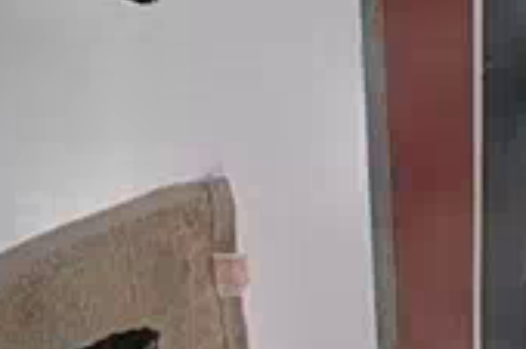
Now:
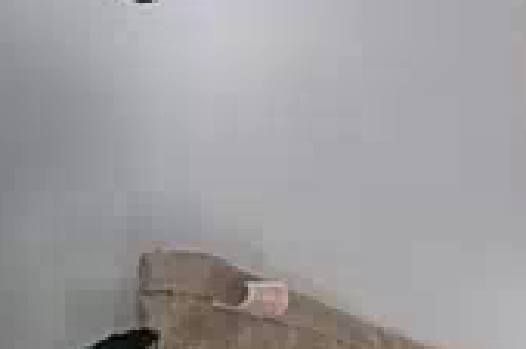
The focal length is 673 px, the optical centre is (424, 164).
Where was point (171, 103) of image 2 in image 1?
out of view
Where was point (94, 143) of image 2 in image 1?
out of view
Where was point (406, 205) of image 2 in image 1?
out of view
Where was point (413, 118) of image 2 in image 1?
out of view
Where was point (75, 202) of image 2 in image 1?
out of view
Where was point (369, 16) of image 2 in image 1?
out of view
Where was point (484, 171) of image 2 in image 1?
out of view
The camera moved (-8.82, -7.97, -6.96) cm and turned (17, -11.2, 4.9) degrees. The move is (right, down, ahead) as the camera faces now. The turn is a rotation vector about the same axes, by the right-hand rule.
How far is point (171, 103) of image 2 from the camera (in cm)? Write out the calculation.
Match in image 1: out of view, so can't triangulate
Estimated depth ≈ 26.6 cm
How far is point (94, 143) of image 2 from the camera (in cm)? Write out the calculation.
Match in image 1: out of view, so can't triangulate
Estimated depth ≈ 23.8 cm
